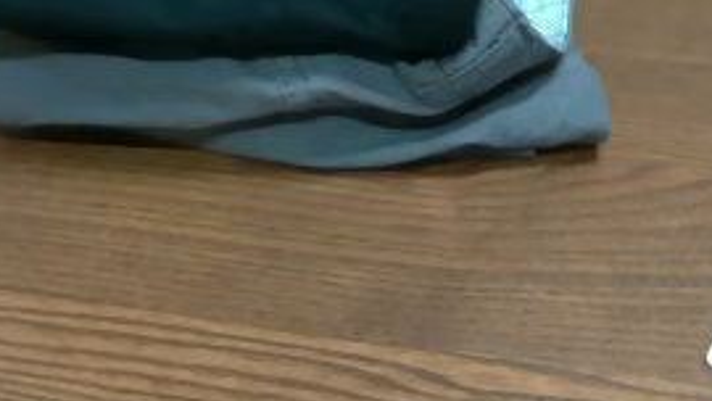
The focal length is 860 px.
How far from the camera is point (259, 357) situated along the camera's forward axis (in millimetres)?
280

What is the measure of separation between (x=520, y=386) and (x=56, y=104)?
0.706ft

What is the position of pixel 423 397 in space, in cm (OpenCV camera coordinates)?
(2.1, 6.1, 26.2)

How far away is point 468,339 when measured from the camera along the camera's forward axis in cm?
28.0

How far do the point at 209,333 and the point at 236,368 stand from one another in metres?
0.019

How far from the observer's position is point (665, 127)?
37.0 centimetres

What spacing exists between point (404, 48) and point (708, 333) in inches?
5.80

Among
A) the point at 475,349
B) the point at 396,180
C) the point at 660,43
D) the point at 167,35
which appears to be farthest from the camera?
the point at 660,43

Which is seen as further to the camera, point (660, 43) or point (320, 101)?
point (660, 43)

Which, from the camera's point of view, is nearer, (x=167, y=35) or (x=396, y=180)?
(x=167, y=35)

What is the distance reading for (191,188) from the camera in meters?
0.353

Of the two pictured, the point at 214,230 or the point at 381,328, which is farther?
the point at 214,230

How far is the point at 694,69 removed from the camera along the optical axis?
0.408 metres

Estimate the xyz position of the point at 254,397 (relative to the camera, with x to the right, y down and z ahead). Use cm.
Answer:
(-3.1, 6.1, 26.7)

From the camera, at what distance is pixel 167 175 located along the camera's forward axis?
0.361 metres

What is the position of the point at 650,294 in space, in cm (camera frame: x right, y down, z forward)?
(10.3, 3.3, 29.1)

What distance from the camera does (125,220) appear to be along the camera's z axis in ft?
1.115

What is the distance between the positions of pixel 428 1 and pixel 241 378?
146mm

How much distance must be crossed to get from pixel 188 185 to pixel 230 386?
0.359 ft

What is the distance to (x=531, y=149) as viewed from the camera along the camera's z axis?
35.1 cm

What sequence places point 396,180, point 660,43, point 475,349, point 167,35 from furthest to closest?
point 660,43 → point 396,180 → point 167,35 → point 475,349

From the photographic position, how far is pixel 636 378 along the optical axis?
0.857 ft
